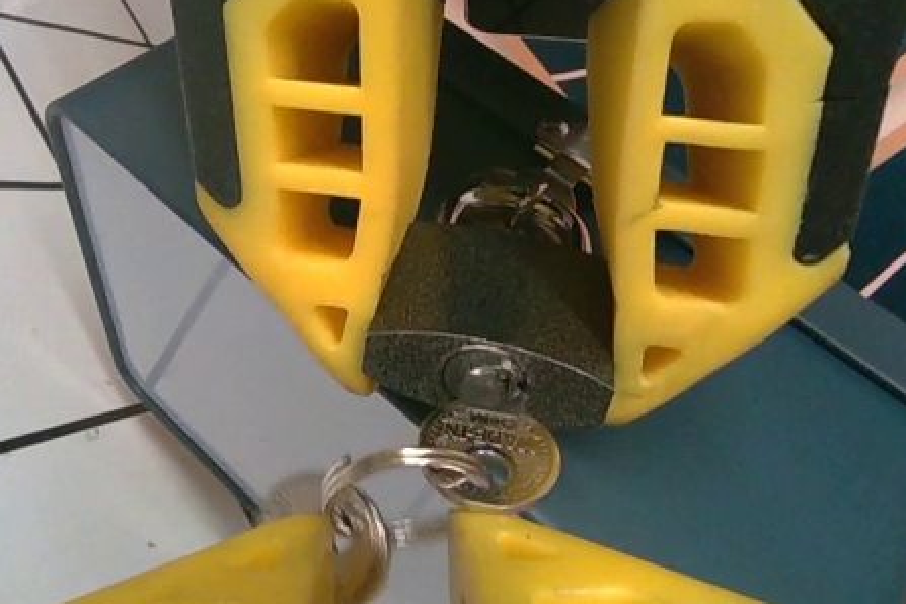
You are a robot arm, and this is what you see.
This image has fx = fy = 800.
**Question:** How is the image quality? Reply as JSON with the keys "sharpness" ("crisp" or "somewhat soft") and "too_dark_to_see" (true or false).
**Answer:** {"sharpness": "somewhat soft", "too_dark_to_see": false}

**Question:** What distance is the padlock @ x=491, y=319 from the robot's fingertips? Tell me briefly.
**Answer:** About 3.1 centimetres straight-line.

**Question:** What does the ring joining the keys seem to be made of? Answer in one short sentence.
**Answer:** It seems to be made of shiny silvery metal.

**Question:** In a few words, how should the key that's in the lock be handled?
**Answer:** Turn it gently, without bending it.

